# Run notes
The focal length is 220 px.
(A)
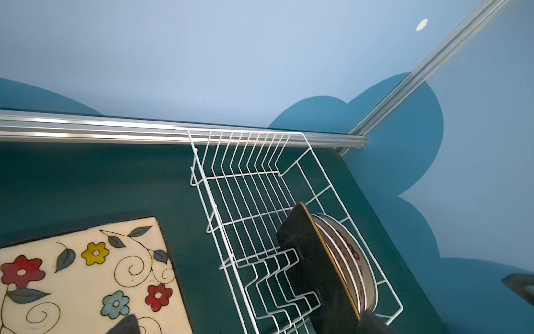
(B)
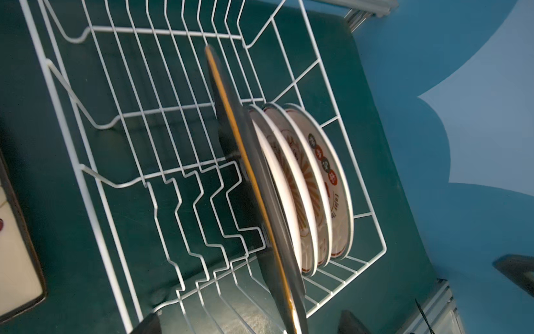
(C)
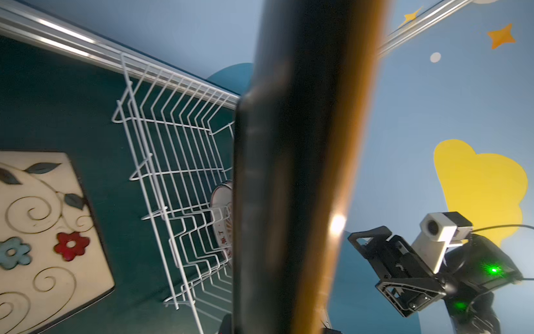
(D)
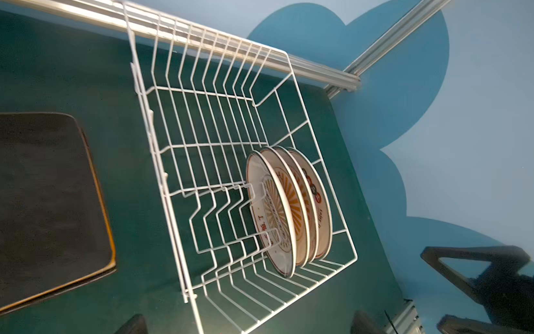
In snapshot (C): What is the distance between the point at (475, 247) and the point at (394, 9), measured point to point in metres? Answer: In the real scene, the point at (475, 247) and the point at (394, 9) are separated by 0.588 m, point to point.
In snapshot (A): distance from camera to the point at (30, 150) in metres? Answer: Along the camera's viewing axis, the point at (30, 150) is 0.351 m out.
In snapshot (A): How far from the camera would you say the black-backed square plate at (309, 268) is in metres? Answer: The picture puts the black-backed square plate at (309, 268) at a depth of 0.354 m.
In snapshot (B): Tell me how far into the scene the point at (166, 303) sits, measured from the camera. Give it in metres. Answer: Looking through the camera, the point at (166, 303) is about 0.247 m away.
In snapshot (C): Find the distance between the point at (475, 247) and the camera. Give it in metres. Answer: The picture puts the point at (475, 247) at a depth of 0.354 m.
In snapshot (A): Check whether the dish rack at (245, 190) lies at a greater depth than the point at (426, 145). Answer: No
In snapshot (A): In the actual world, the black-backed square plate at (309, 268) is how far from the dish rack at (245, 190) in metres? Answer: In the real scene, the black-backed square plate at (309, 268) and the dish rack at (245, 190) are separated by 0.247 m, point to point.
